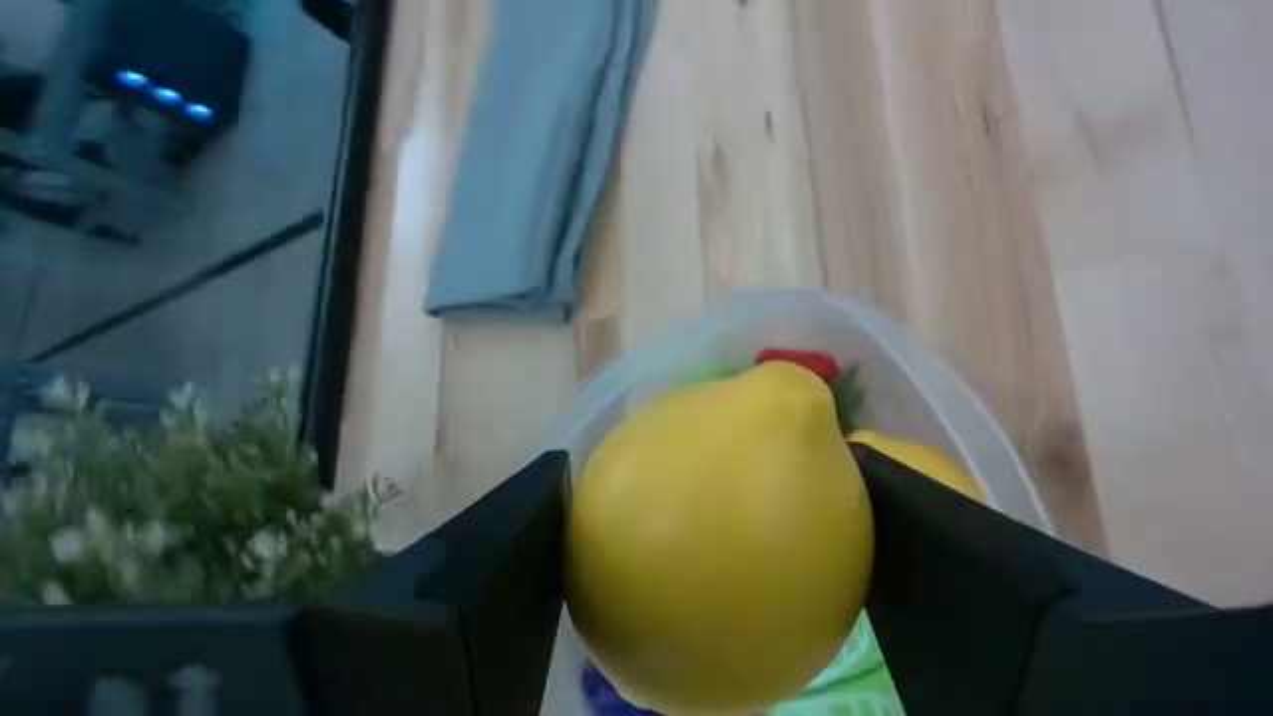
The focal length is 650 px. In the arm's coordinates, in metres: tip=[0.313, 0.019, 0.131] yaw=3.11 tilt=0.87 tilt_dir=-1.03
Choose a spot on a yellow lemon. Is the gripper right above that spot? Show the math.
Yellow lemon: pixel (723, 537)
Where the gripper would land: (702, 476)
Offset right in the picture ≈ 0.015 m
Offset up in the picture ≈ -0.013 m
Picture right, in the arm's axes = (cos(yaw), sin(yaw)) = (cos(3.11), sin(3.11)) = (-1.000, 0.032)
Picture up, in the arm's axes = (-sin(yaw), cos(yaw)) = (-0.032, -1.000)
Move = offset right × picture right + offset up × picture up = 0.015 × (-1.000, 0.032) + (-0.013) × (-0.032, -1.000) = (-0.015, 0.013) m
New position = tip + move = (0.313, 0.019) + (-0.015, 0.013) = (0.298, 0.032) m
Distance to move = √((-0.015)² + 0.013²) = 0.01985 m
Lined up (within 0.02 m)? 0.01985 < 0.02, so yes
